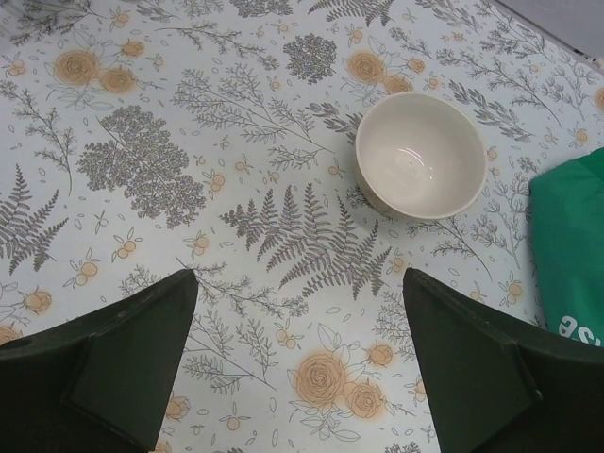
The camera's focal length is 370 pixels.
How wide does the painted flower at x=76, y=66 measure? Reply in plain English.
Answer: A gripper closing on the painted flower at x=76, y=66 needs an opening of about 39 mm.
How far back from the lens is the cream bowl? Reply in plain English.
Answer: In camera coordinates, the cream bowl has a depth of 367 mm.
